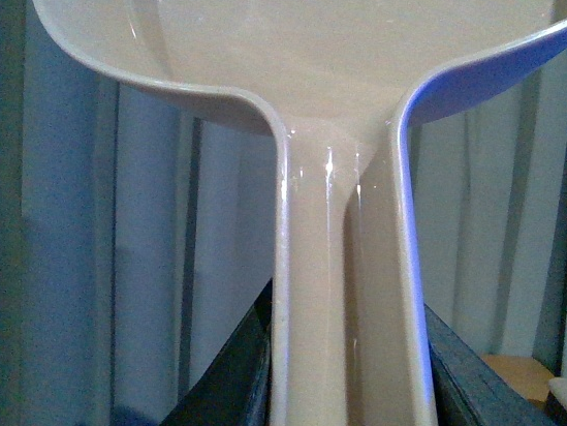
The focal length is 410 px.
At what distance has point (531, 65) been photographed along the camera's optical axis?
0.095m

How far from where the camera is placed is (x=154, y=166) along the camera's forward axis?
67.7 cm

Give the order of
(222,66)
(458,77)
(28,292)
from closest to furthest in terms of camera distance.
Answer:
(458,77) → (222,66) → (28,292)

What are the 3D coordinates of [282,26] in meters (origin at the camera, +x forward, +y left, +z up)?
(0.177, 0.000, 0.081)

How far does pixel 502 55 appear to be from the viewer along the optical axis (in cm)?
8.5

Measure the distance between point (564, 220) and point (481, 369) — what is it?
778 mm

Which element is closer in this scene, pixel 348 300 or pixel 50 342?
pixel 348 300

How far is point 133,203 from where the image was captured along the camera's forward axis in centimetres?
66.4

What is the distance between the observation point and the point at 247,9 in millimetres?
182

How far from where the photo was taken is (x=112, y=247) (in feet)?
2.311

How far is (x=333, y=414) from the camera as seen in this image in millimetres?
81

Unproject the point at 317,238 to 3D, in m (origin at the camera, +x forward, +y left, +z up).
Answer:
(0.093, -0.008, -0.006)

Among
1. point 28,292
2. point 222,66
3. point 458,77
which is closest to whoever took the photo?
point 458,77

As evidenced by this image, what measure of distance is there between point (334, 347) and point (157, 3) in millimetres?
176

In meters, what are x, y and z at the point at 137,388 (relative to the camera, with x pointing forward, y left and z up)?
(0.725, 0.252, -0.303)

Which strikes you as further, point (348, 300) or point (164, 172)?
point (164, 172)

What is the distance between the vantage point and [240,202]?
0.704m

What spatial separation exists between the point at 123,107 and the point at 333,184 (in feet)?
2.037

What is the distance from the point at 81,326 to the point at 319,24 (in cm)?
71.2

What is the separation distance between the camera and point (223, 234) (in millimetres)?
675

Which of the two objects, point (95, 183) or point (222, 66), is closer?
point (222, 66)

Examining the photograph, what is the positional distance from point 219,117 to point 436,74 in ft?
0.200

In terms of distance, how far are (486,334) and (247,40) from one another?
77.1 centimetres
